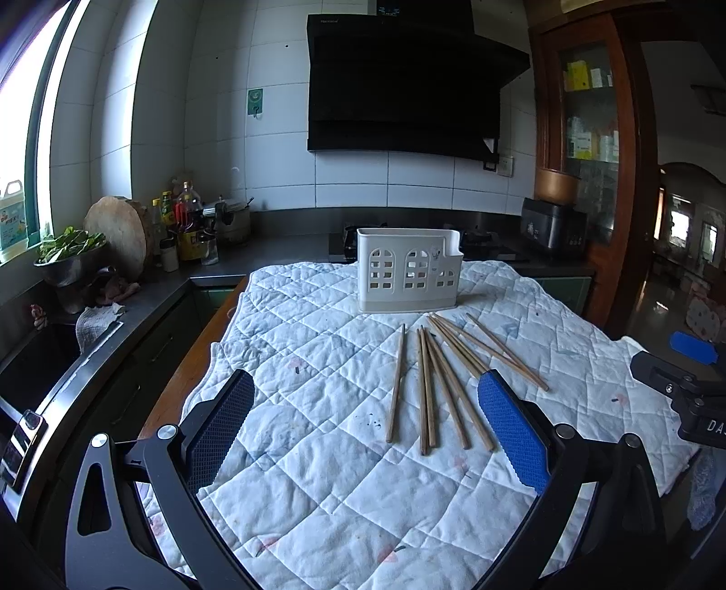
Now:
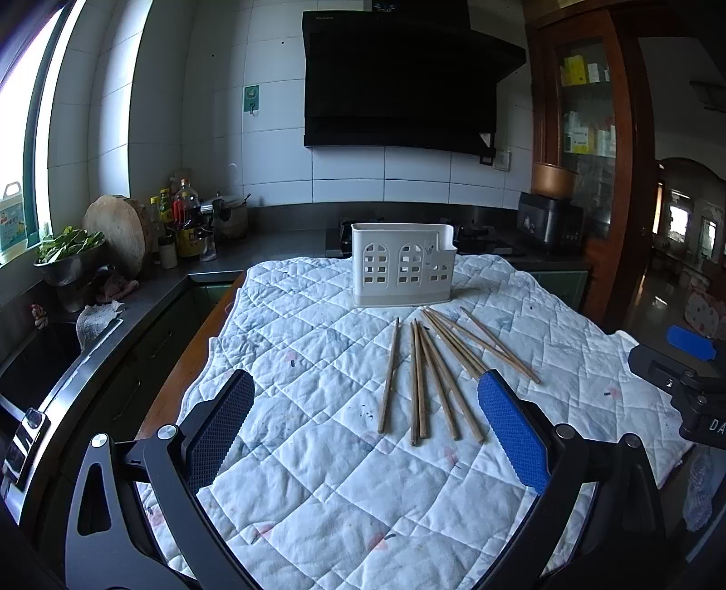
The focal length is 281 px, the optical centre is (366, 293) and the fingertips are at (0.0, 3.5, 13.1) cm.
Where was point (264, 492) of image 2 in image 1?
[269, 503]
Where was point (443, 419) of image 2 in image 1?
[452, 428]
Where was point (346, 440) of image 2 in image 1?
[354, 449]
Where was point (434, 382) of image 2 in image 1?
[442, 390]
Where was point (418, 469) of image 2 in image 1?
[428, 479]
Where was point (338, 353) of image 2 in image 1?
[343, 360]
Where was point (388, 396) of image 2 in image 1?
[396, 405]
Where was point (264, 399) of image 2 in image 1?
[268, 407]
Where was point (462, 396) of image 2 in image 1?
[471, 404]
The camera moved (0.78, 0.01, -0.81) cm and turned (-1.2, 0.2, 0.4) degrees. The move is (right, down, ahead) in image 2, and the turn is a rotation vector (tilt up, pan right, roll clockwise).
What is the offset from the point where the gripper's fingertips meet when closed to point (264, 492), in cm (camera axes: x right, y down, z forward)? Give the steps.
Same point in image 1: (269, 503)
Lens distortion: too large to triangulate
Estimated depth ≈ 19.1 cm
Right of the camera ≈ -9.0 cm
Down from the camera ≈ 17.7 cm
From the fingertips = (right, down, depth) − fingertips = (-9.0, 17.7, 19.1) − (0.0, 3.5, 13.1) = (-9.0, 14.2, 6.0) cm
Between the fingers? no
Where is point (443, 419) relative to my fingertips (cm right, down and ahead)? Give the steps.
Same point in image 1: (452, 428)
Lens distortion: too large to triangulate
Estimated depth ≈ 27.4 cm
Right of the camera ≈ 8.3 cm
Down from the camera ≈ 13.7 cm
From the fingertips = (right, down, depth) − fingertips = (8.3, 13.7, 27.4) − (0.0, 3.5, 13.1) = (8.3, 10.2, 14.3) cm
Between the fingers? no
